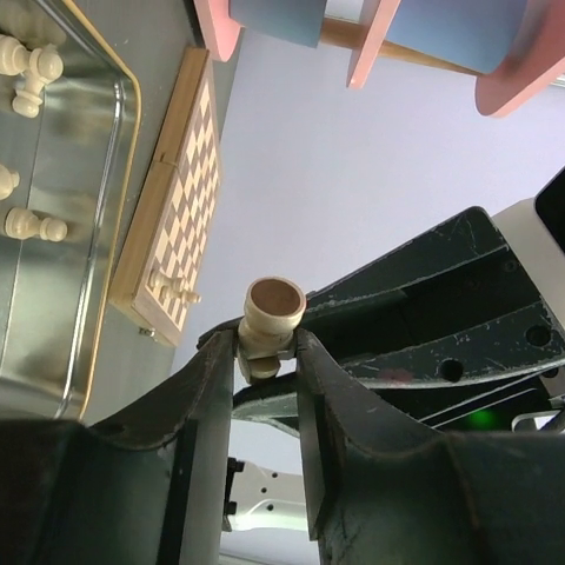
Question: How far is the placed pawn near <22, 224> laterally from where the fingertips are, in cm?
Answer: left 12.1 cm

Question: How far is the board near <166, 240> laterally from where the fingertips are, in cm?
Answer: left 10.1 cm

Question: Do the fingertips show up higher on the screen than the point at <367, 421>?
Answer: yes

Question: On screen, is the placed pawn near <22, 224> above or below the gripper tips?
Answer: above

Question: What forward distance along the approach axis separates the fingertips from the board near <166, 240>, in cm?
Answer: 26.0 cm

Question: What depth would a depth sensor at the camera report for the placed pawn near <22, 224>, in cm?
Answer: 22.9 cm

